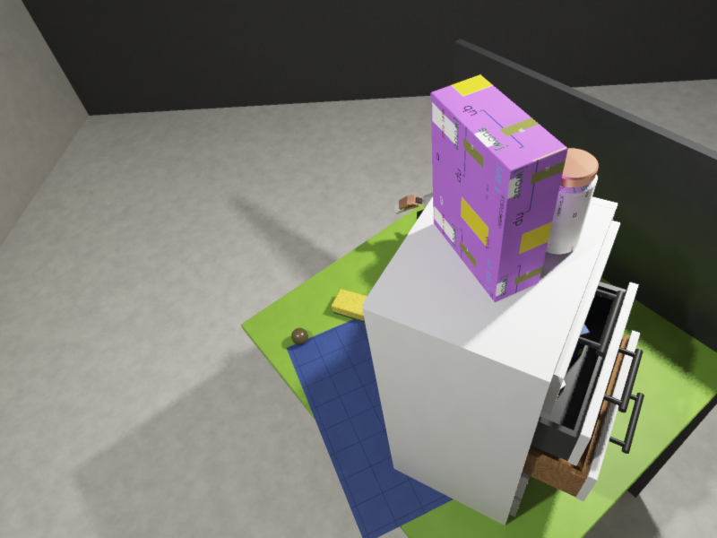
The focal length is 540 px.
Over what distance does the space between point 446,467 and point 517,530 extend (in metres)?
0.213

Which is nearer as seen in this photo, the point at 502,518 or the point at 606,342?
the point at 606,342

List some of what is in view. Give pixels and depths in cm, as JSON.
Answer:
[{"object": "ball", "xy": [299, 336], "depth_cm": 131.7}, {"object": "jar", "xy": [573, 201], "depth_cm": 62.7}, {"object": "box", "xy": [493, 184], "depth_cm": 55.1}, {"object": "sponge", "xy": [349, 305], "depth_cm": 136.6}]

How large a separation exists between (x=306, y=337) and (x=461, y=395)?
656mm

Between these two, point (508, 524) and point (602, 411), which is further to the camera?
point (508, 524)

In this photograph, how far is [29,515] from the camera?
2046 millimetres

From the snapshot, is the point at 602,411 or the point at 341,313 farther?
the point at 341,313

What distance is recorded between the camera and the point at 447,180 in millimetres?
659

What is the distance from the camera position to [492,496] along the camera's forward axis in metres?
0.947

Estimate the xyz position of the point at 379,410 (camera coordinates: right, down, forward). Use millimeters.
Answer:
(47, 317, 1211)

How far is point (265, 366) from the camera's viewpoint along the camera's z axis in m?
2.340

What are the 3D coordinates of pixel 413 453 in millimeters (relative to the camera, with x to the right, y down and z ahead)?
(101, 339, 992)

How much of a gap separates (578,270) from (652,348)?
2.268 feet

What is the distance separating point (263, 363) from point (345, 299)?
43.07 inches

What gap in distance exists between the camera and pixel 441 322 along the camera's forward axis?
66.0 cm

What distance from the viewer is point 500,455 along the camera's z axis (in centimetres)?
80.1

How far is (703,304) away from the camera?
1.159m

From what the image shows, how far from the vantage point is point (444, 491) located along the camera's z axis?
106.7 cm
